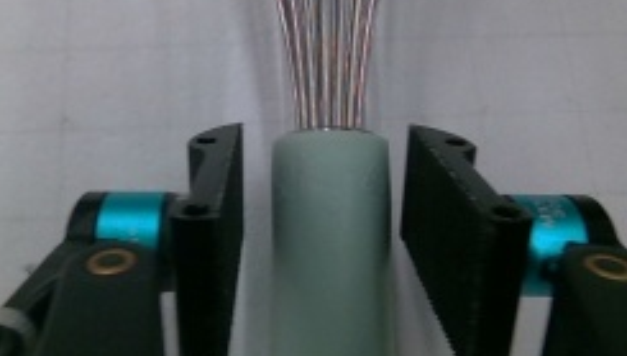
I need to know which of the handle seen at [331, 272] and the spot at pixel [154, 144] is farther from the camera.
spot at pixel [154, 144]
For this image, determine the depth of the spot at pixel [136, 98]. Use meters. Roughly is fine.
0.12
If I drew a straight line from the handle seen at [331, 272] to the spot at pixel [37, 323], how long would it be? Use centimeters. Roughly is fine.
4
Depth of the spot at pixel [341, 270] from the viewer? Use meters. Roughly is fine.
0.08
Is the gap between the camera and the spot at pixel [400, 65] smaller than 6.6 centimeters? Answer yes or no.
No
